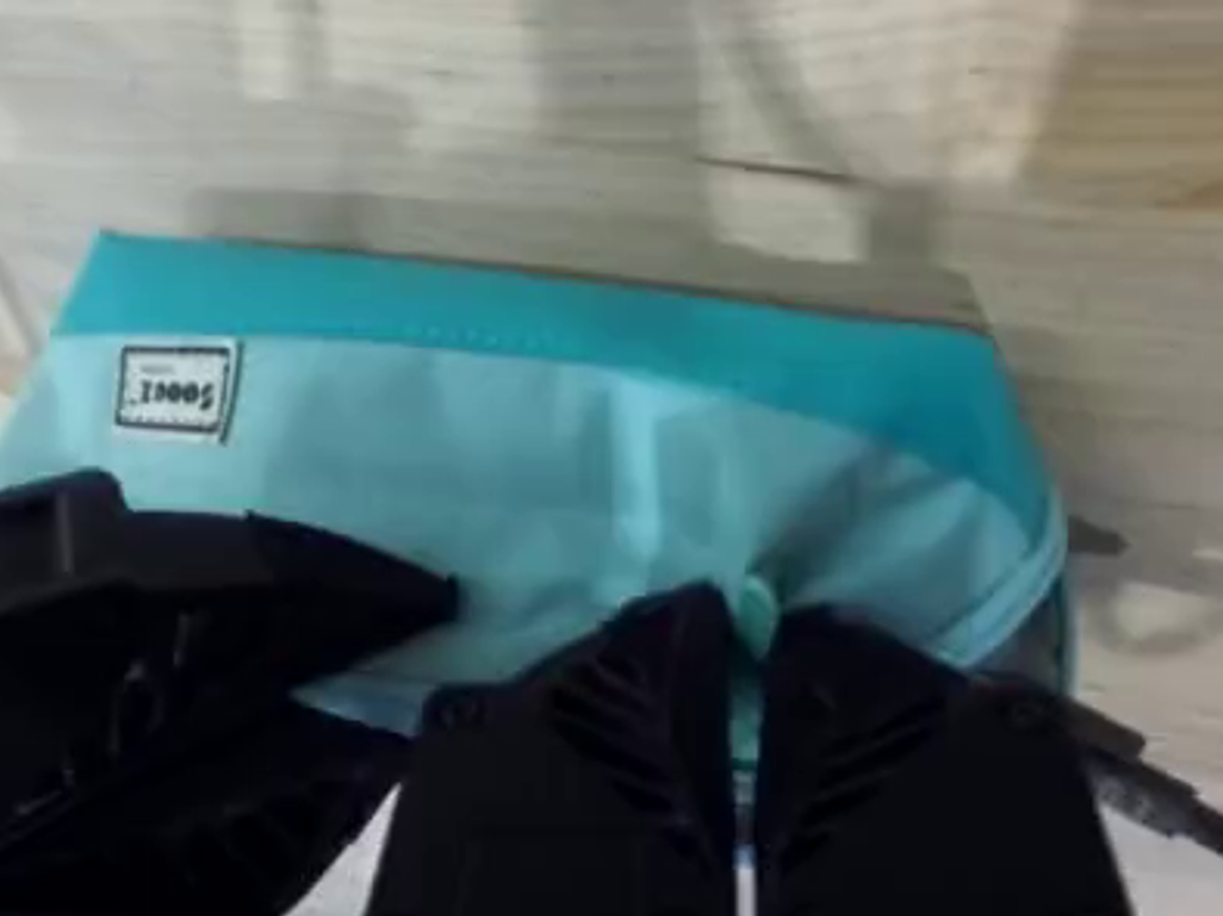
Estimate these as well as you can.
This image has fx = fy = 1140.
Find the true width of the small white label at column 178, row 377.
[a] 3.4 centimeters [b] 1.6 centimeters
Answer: b
